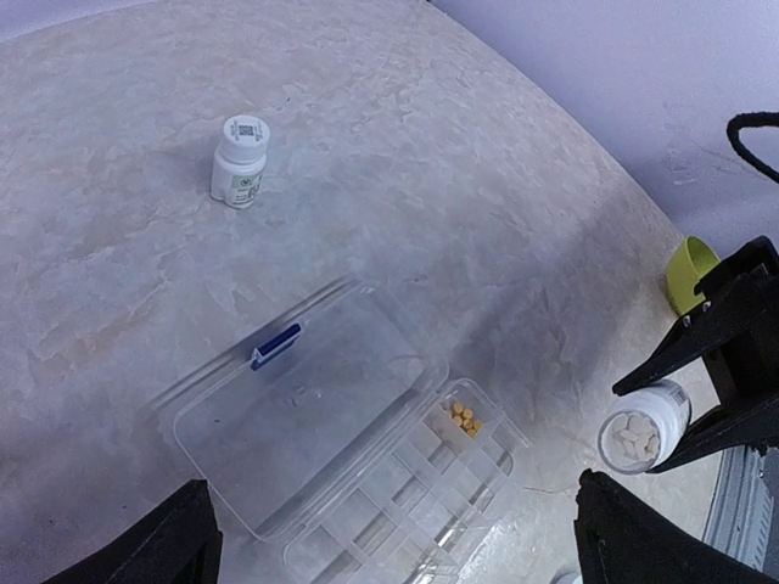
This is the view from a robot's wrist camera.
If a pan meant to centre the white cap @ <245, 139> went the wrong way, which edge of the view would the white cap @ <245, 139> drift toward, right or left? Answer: left
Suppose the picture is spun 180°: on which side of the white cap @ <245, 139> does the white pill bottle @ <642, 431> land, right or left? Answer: left
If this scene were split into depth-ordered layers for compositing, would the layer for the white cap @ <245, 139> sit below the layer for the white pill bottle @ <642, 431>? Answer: yes
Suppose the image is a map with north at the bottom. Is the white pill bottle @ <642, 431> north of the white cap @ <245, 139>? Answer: yes
